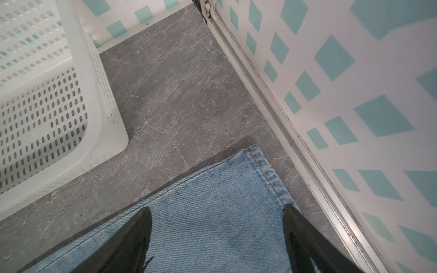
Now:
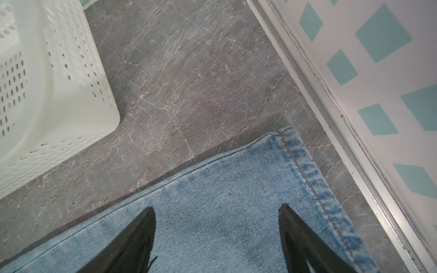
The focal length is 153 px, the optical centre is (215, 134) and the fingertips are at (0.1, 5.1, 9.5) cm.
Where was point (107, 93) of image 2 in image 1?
[119, 120]
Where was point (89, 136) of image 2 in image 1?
[106, 154]
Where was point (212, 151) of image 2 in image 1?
[203, 164]
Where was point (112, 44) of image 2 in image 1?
[122, 82]
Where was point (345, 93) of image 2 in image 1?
[298, 119]
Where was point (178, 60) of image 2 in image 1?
[176, 95]
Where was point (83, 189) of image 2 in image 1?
[91, 202]
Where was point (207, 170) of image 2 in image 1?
[197, 179]
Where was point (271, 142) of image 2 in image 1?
[243, 156]
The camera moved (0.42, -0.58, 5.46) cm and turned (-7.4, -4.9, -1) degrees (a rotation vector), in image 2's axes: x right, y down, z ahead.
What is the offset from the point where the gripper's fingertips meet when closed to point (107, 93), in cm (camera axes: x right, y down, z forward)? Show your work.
In image 1: (119, 120)
Lens distortion: small
Corrected for the turn = (119, 120) rotated by (7.4, 4.9, 1) degrees = (135, 99)
Parallax in x = 135 − 107 = 28 px
Pixels from centre = 135 − 215 = -80 px
Depth = (focal length × move right − pixels from centre × move ahead) ÷ parallax = (153 × 0.42 − (-80) × 5.46) ÷ 28 = (64.26 − (-436.8)) ÷ 28 = 501.06 ÷ 28 = 17.9 cm
Right of the camera ≈ -12.7 cm
Down from the camera ≈ -4.4 cm
From the fingertips = (right, down, depth) − fingertips = (-12.7, -4.4, 17.9) − (0.1, 5.1, 9.5) = (-12.8, -9.5, 8.4) cm
Between the fingers? no
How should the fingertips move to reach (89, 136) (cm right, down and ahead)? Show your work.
In image 1: (106, 154)
Lens distortion: small
Corrected for the turn = (106, 154) rotated by (7.4, 4.9, 1) degrees = (125, 132)
Parallax in x = 125 − 89 = 36 px
Pixels from centre = 125 − 215 = -90 px
Depth = (focal length × move right − pixels from centre × move ahead) ÷ parallax = (153 × 0.42 − (-90) × 5.46) ÷ 36 = (64.26 − (-491.4)) ÷ 36 = 555.66 ÷ 36 = 15.4 cm
Right of the camera = (x − centre x) × depth ÷ focal length = (89 − 215) × 15.4 ÷ 153 = -12.7 cm
Down from the camera = (y − centre y) × depth ÷ focal length = (136 − 134) × 15.4 ÷ 153 = 0.2 cm
From the fingertips = (right, down, depth) − fingertips = (-12.7, 0.2, 15.4) − (0.1, 5.1, 9.5) = (-12.8, -4.9, 5.9) cm
Between the fingers? no
